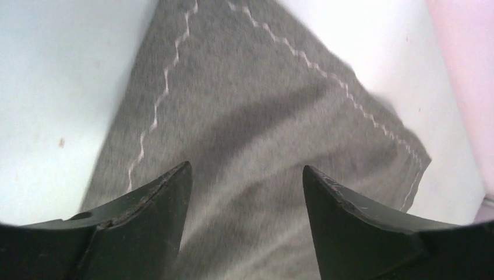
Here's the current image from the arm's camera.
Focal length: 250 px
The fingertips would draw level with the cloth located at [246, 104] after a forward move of seven centimetres.
